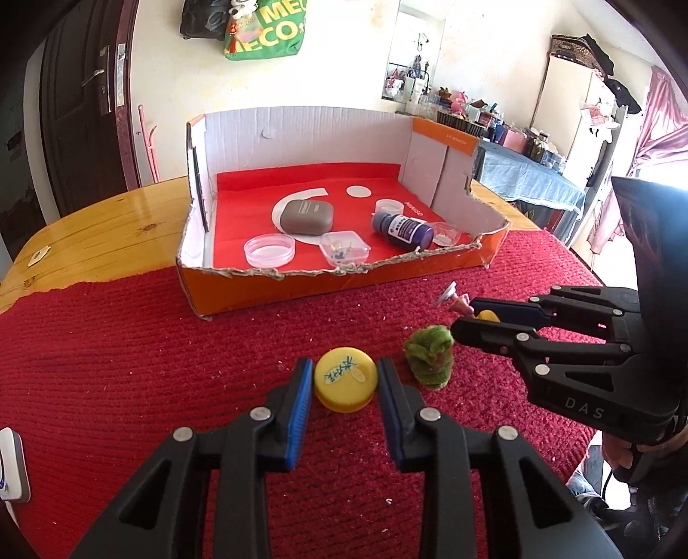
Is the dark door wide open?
No, it looks closed
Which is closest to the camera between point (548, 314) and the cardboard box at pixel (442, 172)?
point (548, 314)
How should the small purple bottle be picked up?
Grip it gently around its sides
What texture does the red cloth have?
Ribbed
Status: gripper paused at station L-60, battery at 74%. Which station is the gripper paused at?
Station L-60
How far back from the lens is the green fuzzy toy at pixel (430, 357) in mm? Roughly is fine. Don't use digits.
one hundred thirty-six millimetres
